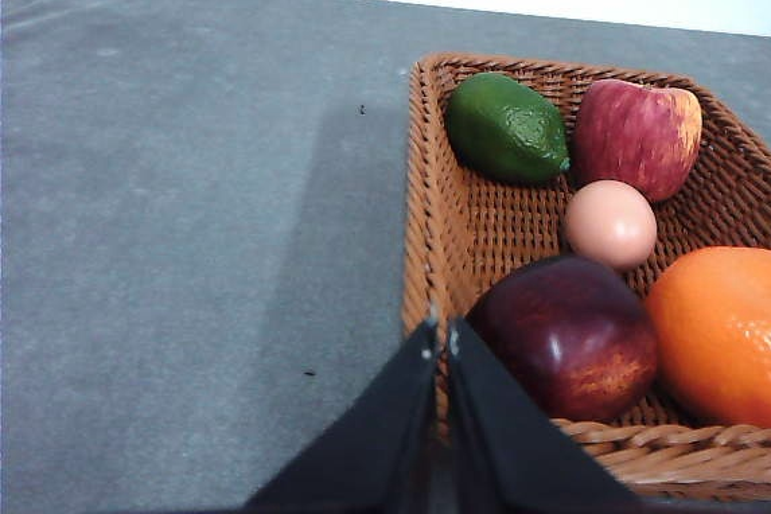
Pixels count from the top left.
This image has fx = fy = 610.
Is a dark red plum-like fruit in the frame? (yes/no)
yes
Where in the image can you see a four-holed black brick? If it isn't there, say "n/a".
n/a
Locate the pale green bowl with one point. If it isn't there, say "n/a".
n/a
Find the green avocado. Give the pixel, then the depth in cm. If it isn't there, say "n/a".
x=507, y=128, 34.7 centimetres
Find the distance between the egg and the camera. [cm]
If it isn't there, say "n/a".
28.7 centimetres
